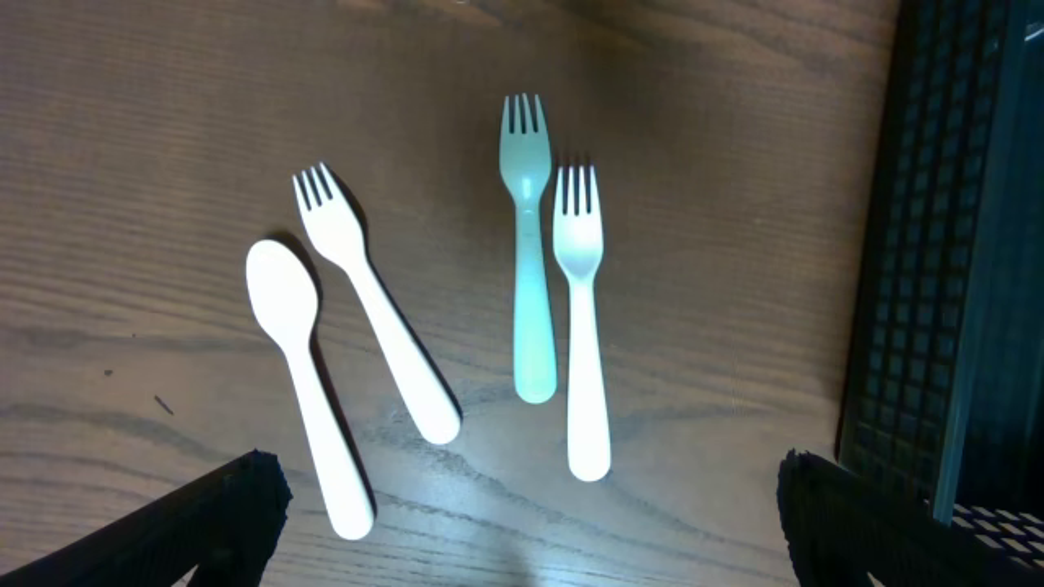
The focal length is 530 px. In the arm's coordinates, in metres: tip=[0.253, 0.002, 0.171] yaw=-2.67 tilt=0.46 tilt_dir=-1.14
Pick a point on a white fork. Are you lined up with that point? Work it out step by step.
White fork: pixel (578, 209)
Where the gripper would land: (516, 360)
Offset right in the picture: about 0.031 m
Offset up in the picture: about 0.079 m
Picture right, in the arm's axes = (cos(yaw), sin(yaw)) = (cos(-2.67), sin(-2.67)) = (-0.891, -0.454)
Picture up, in the arm's axes = (-sin(yaw), cos(yaw)) = (0.454, -0.891)
Move = offset right * picture right + offset up * picture up = 0.031 * (-0.891, -0.454) + 0.079 * (0.454, -0.891) = (0.008, -0.084) m
Goal = tip + move = (0.253, 0.002) + (0.008, -0.084) = (0.261, -0.082) m
Distance to move = sqrt(0.008^2 + (-0.084)^2) = 0.084 m
Lined up (within 0.02 m)? 0.084 >= 0.02, so no
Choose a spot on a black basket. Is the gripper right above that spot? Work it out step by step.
Black basket: pixel (943, 406)
Where the gripper would land: (516, 360)
Offset right in the picture: about 0.170 m
Offset up in the picture: about -0.008 m
Picture right, in the arm's axes = (cos(yaw), sin(yaw)) = (cos(-2.67), sin(-2.67)) = (-0.891, -0.454)
Picture up, in the arm's axes = (-sin(yaw), cos(yaw)) = (0.454, -0.891)
Move = offset right * picture right + offset up * picture up = 0.170 * (-0.891, -0.454) + (-0.008) * (0.454, -0.891) = (-0.155, -0.070) m
Goal = tip + move = (0.253, 0.002) + (-0.155, -0.070) = (0.098, -0.068) m
Distance to move = sqrt((-0.155)^2 + (-0.070)^2) = 0.170 m
Lined up (within 0.02 m)? 0.170 >= 0.02, so no
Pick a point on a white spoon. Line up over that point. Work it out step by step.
White spoon: pixel (284, 299)
Where the gripper would land: (516, 360)
Offset right in the picture: about -0.119 m
Offset up in the picture: about 0.030 m
Picture right, in the arm's axes = (cos(yaw), sin(yaw)) = (cos(-2.67), sin(-2.67)) = (-0.891, -0.454)
Picture up, in the arm's axes = (-sin(yaw), cos(yaw)) = (0.454, -0.891)
Move = offset right * picture right + offset up * picture up = -0.119 * (-0.891, -0.454) + 0.030 * (0.454, -0.891) = (0.120, 0.027) m
Goal = tip + move = (0.253, 0.002) + (0.120, 0.027) = (0.373, 0.029) m
Distance to move = sqrt(0.120^2 + 0.027^2) = 0.123 m
Lined up before moving (within 0.02 m)? 0.123 >= 0.02, so no
